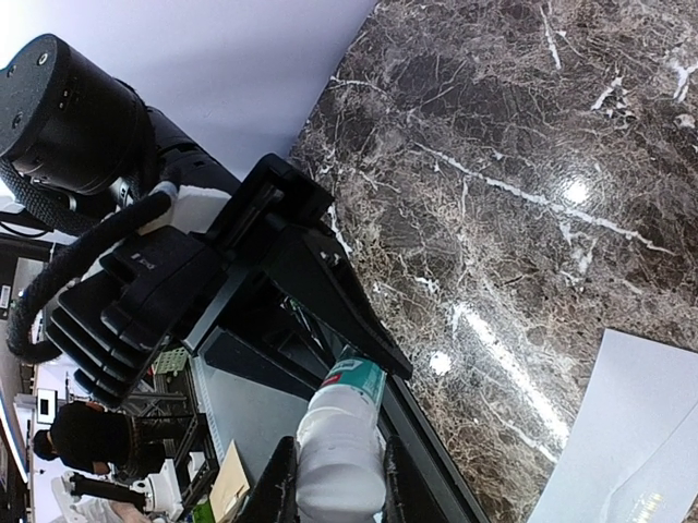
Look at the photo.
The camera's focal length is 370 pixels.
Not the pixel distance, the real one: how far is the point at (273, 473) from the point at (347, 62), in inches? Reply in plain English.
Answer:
roughly 22.8in
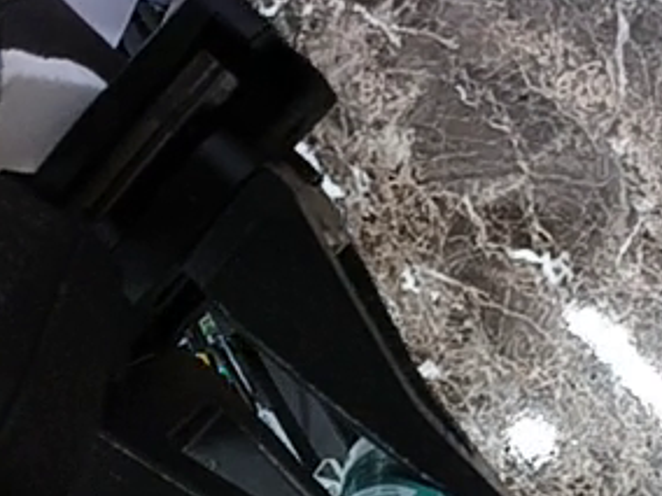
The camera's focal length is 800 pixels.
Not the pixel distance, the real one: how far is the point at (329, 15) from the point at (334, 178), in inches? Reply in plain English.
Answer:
roughly 3.6in
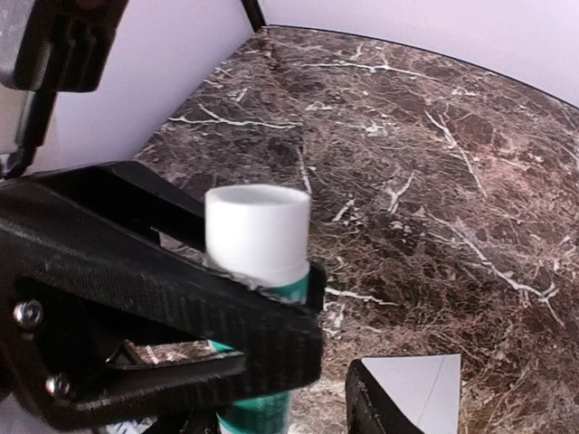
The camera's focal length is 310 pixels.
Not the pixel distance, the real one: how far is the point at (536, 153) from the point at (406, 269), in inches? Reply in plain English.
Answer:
roughly 11.2in
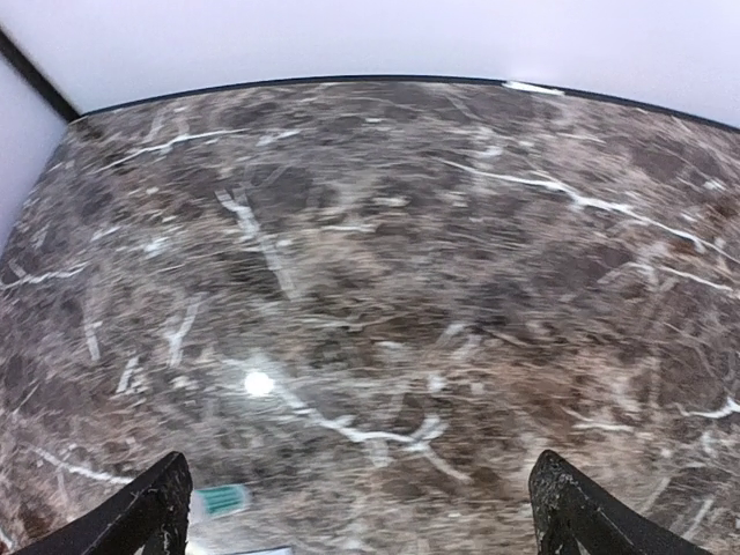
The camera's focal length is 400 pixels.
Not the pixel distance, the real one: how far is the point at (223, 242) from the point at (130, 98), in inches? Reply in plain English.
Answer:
roughly 16.5in
